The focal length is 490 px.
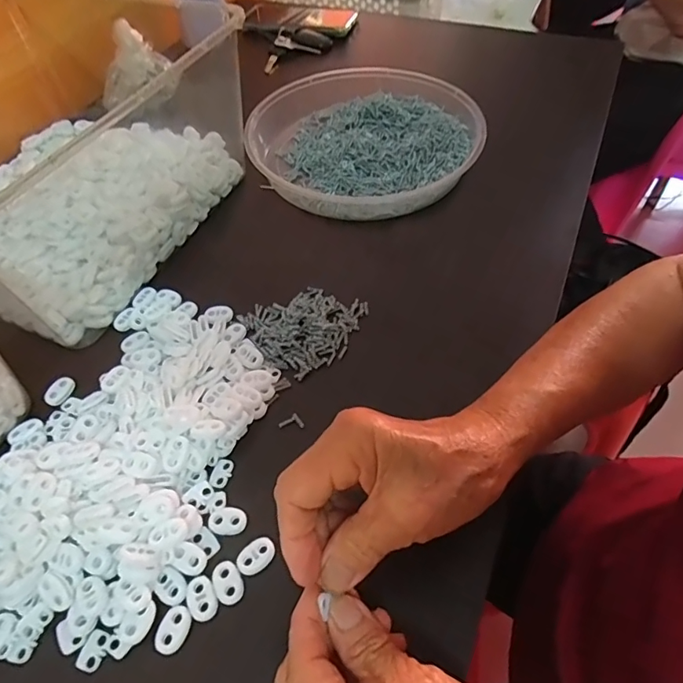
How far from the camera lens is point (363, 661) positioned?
0.686 ft

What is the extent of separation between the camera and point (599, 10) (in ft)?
4.27

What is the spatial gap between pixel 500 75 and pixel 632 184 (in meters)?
0.54

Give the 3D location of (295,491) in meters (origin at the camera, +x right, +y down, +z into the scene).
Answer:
(-0.020, 0.067, 0.216)

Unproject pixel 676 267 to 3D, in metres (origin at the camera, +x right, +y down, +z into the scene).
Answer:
(0.208, -0.046, 0.303)

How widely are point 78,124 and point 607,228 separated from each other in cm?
113.0

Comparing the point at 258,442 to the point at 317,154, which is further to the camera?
the point at 317,154

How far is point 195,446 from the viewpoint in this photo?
0.31 metres

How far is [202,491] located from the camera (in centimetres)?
30.3

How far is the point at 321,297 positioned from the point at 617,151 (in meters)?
0.91

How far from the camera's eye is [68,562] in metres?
0.27

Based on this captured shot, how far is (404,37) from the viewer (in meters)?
0.71

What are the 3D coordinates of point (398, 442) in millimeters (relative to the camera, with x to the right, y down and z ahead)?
(25, 44, 211)

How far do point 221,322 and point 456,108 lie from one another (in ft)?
1.12

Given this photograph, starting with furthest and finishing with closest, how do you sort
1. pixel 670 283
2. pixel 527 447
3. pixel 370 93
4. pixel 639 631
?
pixel 370 93
pixel 670 283
pixel 639 631
pixel 527 447

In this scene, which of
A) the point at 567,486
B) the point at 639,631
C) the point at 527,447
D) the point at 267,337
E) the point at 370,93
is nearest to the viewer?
the point at 527,447

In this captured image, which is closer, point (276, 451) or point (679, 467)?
point (276, 451)

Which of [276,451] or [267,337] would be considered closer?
[276,451]

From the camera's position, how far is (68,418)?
34.0cm

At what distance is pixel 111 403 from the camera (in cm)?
33.4

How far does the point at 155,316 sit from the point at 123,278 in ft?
0.15

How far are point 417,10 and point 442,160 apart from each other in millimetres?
487

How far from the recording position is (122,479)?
0.956ft
